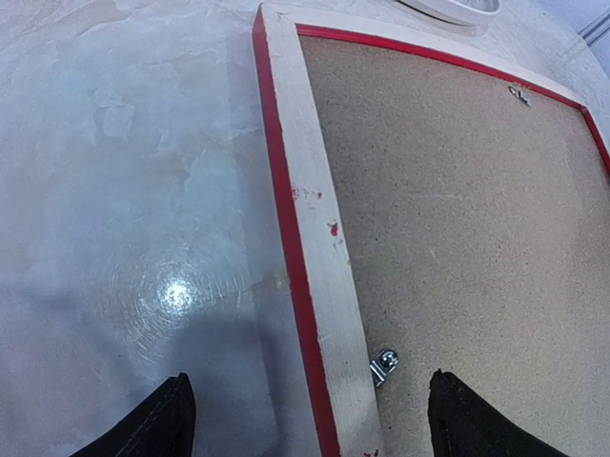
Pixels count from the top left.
<question>camera to the spot at (498,203) distance pls
[cm] Digits only.</question>
<answer>15.5</answer>
<question>Give me the direct distance from the spot at (301,357) to the spot at (331,24). [cm] Digits only.</question>
<answer>15.3</answer>
<question>How far away does the spot at (78,407) sit from the point where this was shot (cm)? Digits only.</question>
<answer>8.4</answer>
<question>How much is the distance from the spot at (75,225) to the spot at (78,407) (cm)? Digits only.</question>
<answer>6.4</answer>
<question>Estimate depth: the spot at (301,357). [cm] Digits only.</question>
<answer>11.2</answer>
